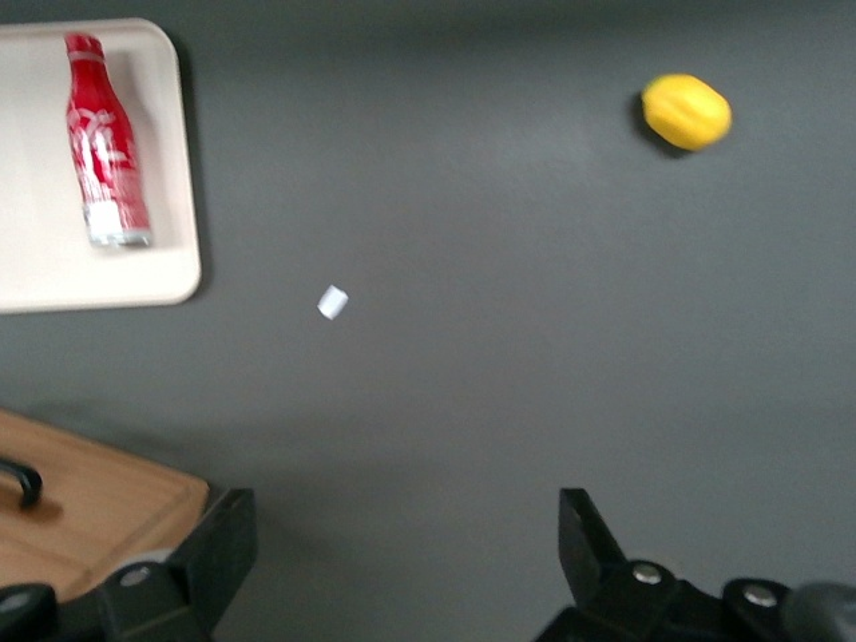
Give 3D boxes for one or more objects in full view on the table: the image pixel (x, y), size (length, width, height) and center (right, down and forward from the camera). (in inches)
1. yellow lemon: [682, 109], [3.2, 2.2, 1.8], [9.4, -7.7, 19.1] in

